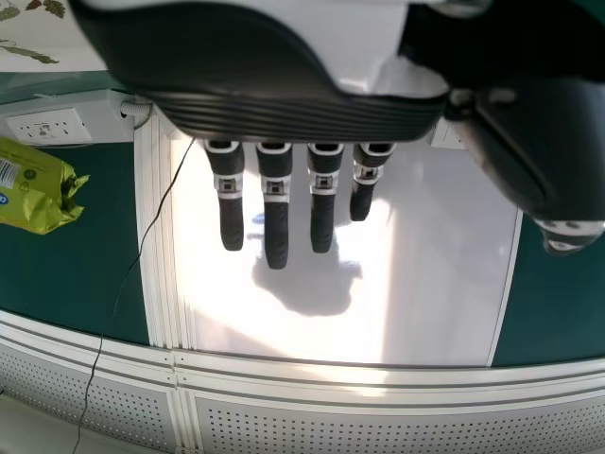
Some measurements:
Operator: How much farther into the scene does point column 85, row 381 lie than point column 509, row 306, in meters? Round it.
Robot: 0.12 m
